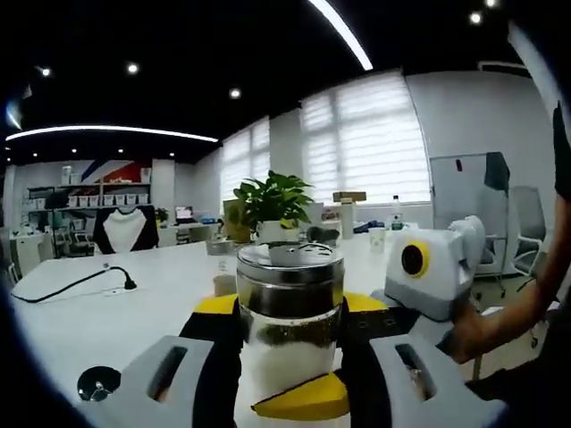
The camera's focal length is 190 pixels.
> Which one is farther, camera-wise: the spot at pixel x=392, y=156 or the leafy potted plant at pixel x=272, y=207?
The spot at pixel x=392, y=156
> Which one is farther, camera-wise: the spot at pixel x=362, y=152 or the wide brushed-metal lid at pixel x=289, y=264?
The spot at pixel x=362, y=152
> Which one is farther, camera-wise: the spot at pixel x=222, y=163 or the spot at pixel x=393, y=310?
The spot at pixel x=222, y=163
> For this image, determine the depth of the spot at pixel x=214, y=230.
9.4 feet
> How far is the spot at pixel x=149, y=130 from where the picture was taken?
8.4 feet
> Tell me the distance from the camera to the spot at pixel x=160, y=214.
8.5 feet
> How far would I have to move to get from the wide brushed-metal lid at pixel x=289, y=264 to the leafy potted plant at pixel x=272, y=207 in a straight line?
2.5 feet
